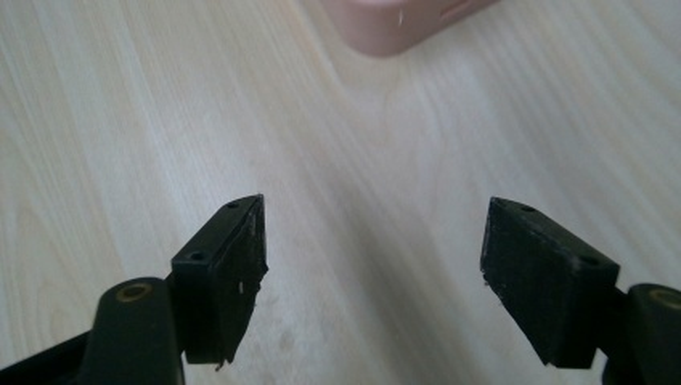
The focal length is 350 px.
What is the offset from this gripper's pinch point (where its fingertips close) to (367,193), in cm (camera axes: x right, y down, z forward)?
(0.3, -0.6, 3.6)

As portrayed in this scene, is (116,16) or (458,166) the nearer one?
(458,166)

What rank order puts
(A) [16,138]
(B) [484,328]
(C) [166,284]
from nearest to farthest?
(C) [166,284] → (B) [484,328] → (A) [16,138]

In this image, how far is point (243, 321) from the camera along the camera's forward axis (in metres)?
0.080

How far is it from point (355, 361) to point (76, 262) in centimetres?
13.2

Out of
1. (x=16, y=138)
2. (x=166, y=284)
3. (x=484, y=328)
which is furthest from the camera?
(x=16, y=138)

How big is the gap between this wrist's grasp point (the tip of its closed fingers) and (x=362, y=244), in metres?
0.036

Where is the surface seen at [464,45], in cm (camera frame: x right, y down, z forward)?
(5.5, -6.5, 15.4)

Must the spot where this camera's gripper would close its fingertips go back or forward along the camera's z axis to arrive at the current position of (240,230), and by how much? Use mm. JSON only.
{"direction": "back", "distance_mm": 34}

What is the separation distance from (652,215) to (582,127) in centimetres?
4.3

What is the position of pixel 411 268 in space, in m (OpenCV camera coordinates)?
(0.029, 0.031, 0.142)

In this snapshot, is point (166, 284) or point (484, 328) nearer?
point (166, 284)

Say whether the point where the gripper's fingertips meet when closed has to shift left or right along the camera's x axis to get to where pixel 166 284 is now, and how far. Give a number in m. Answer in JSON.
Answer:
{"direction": "left", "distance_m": 0.042}

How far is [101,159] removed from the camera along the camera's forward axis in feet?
0.537

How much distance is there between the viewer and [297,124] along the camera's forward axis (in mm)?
156

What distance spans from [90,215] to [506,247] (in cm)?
17.2

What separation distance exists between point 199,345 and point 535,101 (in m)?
0.152

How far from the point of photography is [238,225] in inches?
3.12

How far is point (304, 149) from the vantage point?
0.506 ft

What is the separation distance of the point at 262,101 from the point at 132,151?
0.066 metres

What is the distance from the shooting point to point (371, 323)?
0.459 ft

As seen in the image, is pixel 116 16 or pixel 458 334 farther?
pixel 116 16

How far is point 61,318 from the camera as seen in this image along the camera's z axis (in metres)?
0.153

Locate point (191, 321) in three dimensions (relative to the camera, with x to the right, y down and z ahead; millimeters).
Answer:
(-29, 25, 67)

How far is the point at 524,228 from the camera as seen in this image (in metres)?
0.078

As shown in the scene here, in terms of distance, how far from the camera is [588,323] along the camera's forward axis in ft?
0.217

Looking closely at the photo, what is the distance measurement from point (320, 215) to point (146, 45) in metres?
0.122
